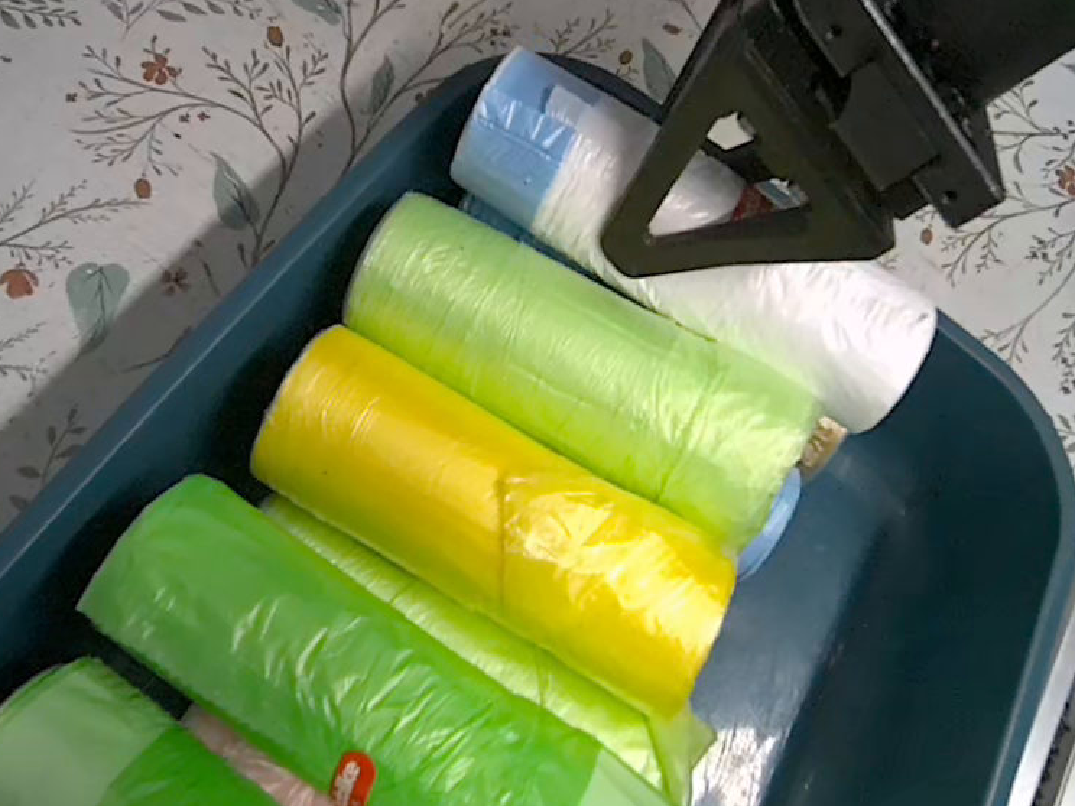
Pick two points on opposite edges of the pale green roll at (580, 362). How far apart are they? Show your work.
Actual size ≈ 13.0 cm
Edges: (367, 243), (782, 476)
Apparent size = √((782 - 367)² + (476 - 243)²) = 476 px
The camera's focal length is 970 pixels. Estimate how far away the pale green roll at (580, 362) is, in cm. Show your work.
Depth = focal length · actual size / apparent size = 970 · 13.0 / 476 = 26.5 cm
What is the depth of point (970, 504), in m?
0.344
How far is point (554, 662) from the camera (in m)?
0.251
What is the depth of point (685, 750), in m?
0.258
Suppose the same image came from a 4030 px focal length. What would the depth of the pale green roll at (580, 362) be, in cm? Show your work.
Depth = focal length · actual size / apparent size = 4030 · 13.0 / 476 = 110.1 cm
